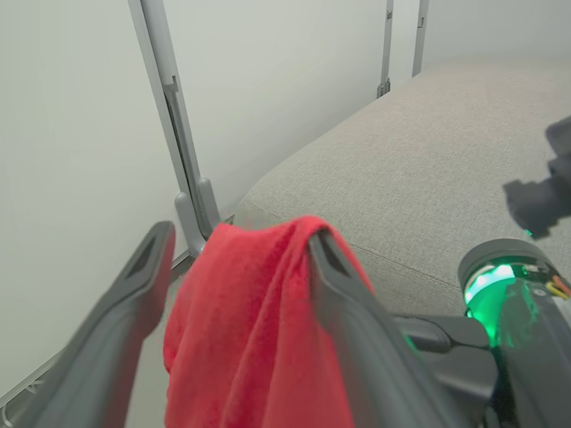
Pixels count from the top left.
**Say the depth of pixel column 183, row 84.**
Around 72.7 cm.

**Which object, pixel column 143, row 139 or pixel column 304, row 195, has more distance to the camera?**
Pixel column 143, row 139.

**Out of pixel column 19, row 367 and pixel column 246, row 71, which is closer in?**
Pixel column 19, row 367.

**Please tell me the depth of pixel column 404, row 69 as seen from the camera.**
Around 147.7 cm.

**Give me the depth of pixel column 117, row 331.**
Around 6.7 cm.

